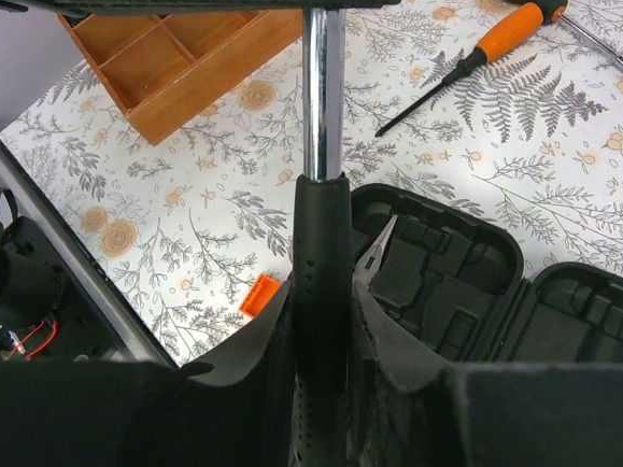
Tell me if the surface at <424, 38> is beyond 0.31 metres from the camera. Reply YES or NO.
YES

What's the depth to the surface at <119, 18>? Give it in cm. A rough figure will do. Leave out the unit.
49

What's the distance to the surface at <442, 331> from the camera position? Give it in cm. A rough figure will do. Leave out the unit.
29

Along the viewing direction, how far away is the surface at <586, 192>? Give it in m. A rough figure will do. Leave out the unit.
0.32

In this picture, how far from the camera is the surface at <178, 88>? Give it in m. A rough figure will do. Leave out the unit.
0.42

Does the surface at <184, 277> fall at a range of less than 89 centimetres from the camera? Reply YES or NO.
YES

